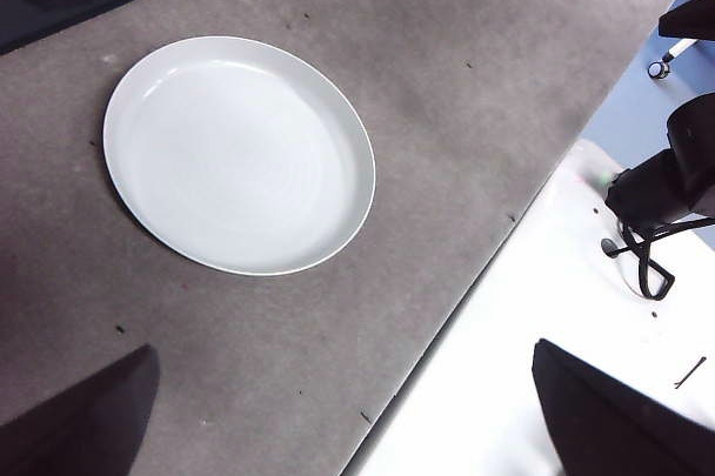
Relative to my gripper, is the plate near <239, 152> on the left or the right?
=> Left.
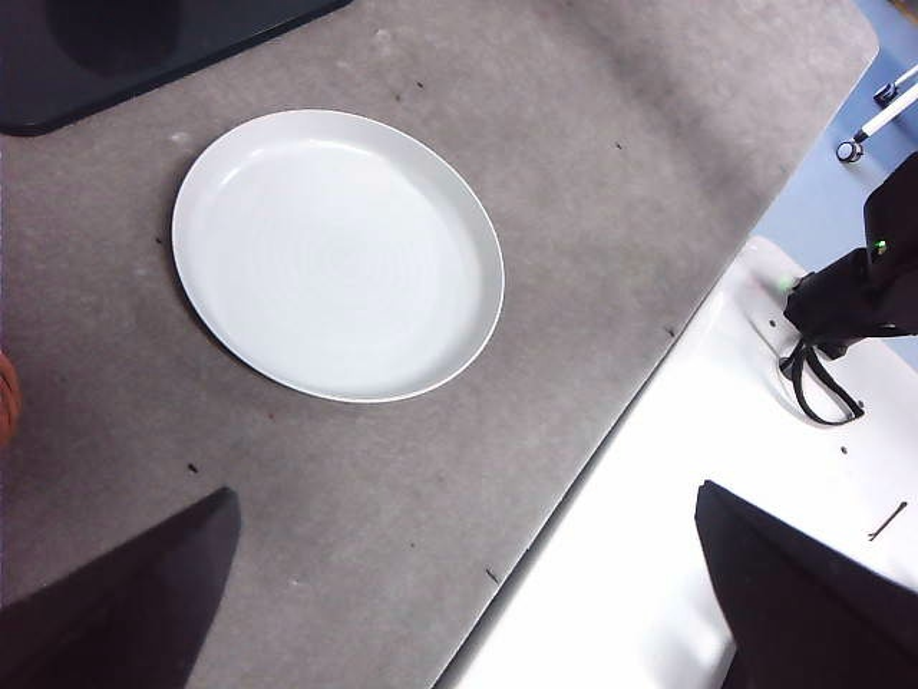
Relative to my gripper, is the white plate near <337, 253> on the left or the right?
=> Left.
